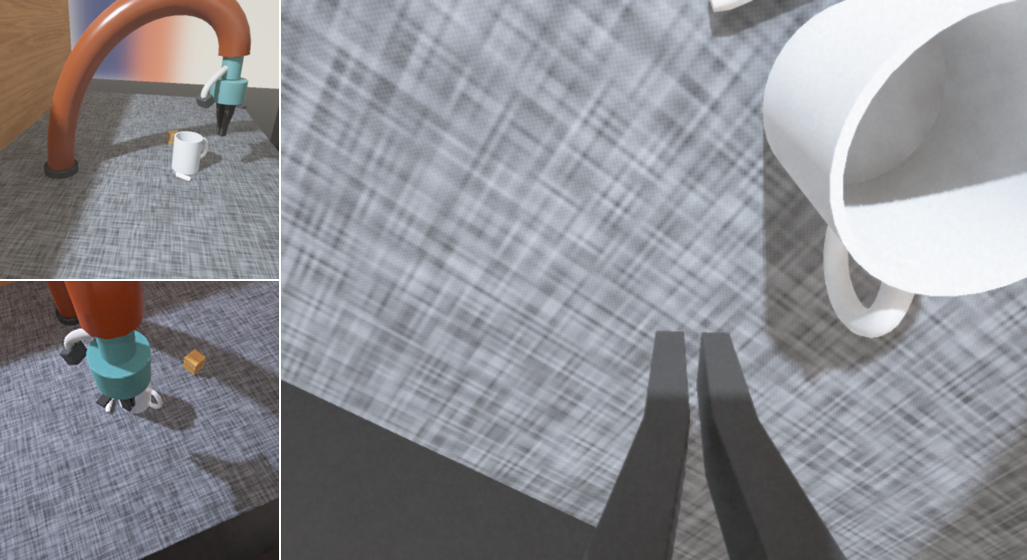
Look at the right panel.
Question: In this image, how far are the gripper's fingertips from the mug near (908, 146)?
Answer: The fingertips are 6.0 inches from the mug near (908, 146).

